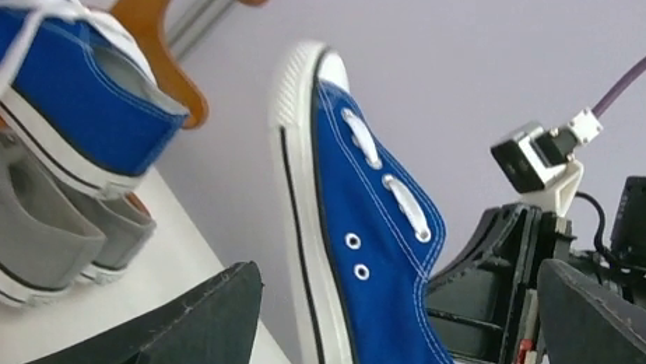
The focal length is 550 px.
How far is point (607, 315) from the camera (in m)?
0.10
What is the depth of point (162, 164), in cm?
79.4
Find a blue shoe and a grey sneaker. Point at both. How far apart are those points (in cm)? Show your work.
Blue shoe: at (365, 233), depth ≈ 25.8 cm
Grey sneaker: at (11, 231), depth ≈ 39.3 cm
Offset across the image ≈ 26.4 cm
Depth offset = 39.3 − 25.8 = 13.5 cm
Total distance = √(offset across the image² + depth offset²) = √(26.4² + 13.5²) = 29.7 cm
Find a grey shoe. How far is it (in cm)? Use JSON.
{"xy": [126, 226], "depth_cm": 46.1}
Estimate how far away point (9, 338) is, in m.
0.42
